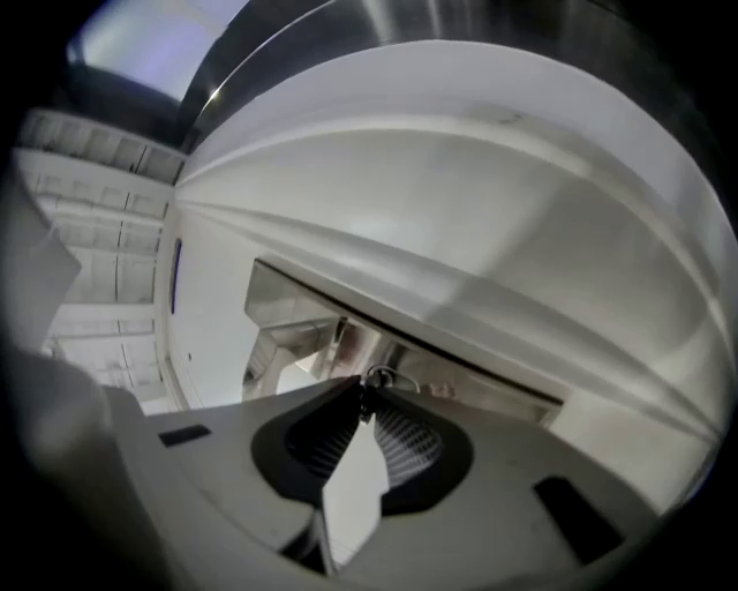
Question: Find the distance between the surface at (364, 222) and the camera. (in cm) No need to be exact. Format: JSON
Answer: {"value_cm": 9}

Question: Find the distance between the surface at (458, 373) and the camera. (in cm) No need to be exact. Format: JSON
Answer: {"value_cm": 10}

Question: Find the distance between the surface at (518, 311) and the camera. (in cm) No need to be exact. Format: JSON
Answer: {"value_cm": 7}

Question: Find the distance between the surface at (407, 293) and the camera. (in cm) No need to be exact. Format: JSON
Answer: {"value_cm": 9}

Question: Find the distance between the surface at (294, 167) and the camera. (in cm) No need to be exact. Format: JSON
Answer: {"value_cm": 11}

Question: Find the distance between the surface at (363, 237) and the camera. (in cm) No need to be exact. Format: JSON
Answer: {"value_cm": 10}

